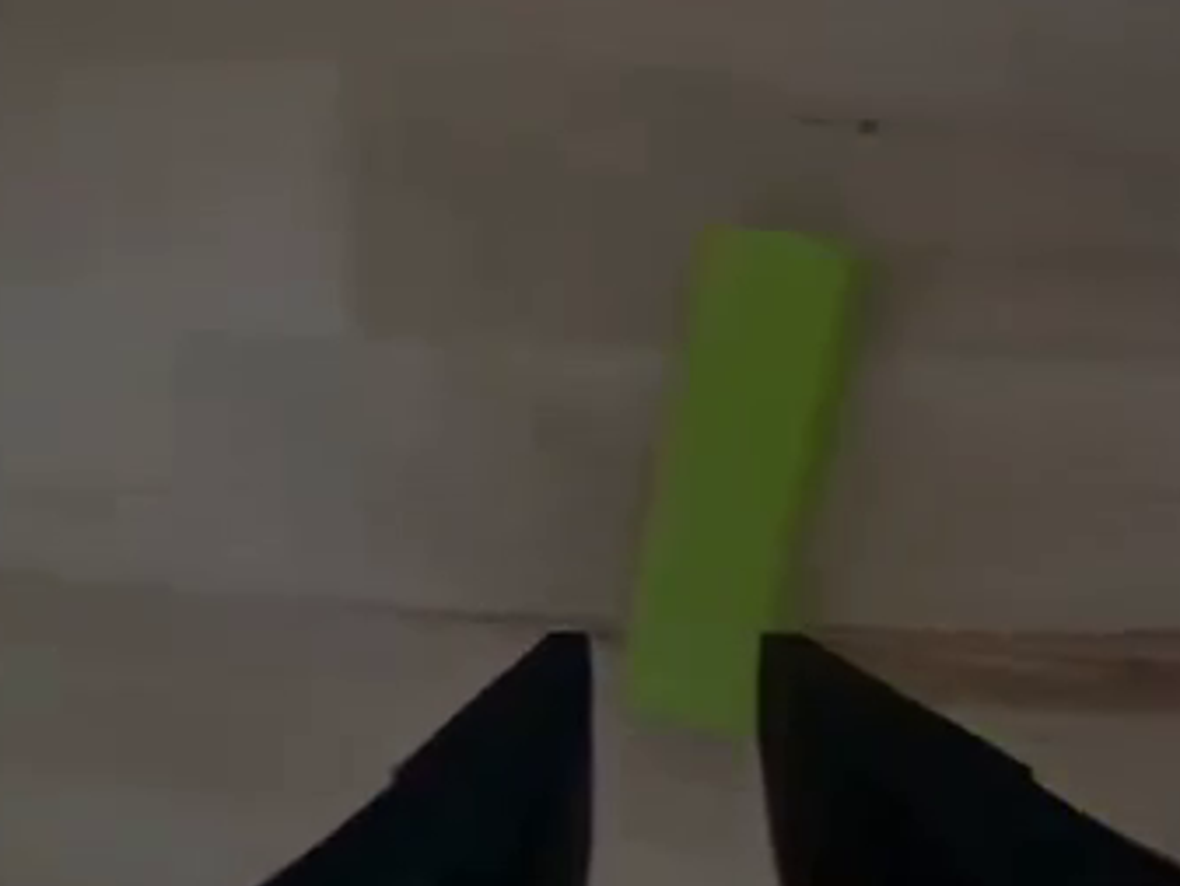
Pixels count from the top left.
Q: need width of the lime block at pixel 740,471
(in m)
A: 0.025 meters
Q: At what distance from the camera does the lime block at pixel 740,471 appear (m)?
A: 0.174 meters
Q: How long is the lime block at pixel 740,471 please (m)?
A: 0.078 meters
